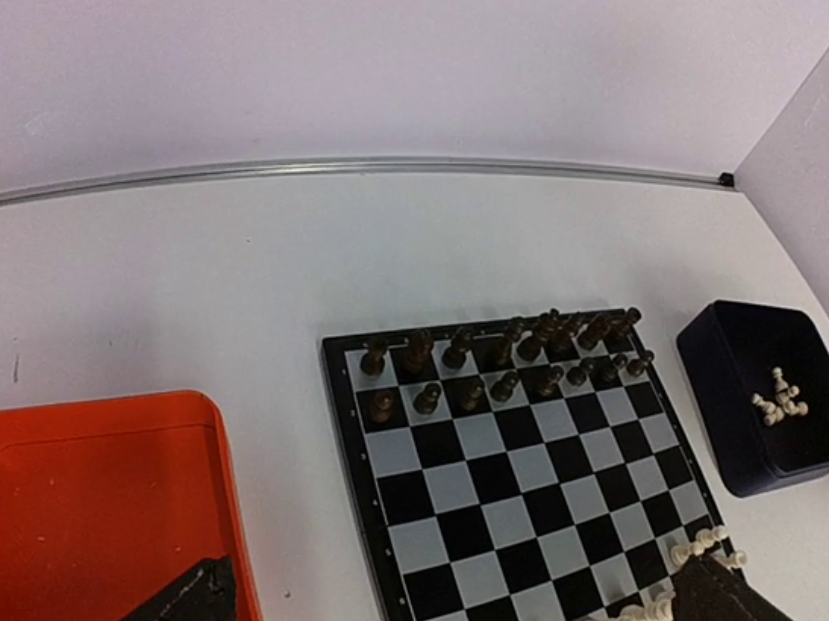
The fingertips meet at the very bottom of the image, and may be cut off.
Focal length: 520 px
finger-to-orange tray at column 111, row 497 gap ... 0.287 m
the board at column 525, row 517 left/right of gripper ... right
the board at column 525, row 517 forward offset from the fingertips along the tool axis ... 0.185 m
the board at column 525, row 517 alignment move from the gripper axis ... 0.047 m right and 0.167 m down
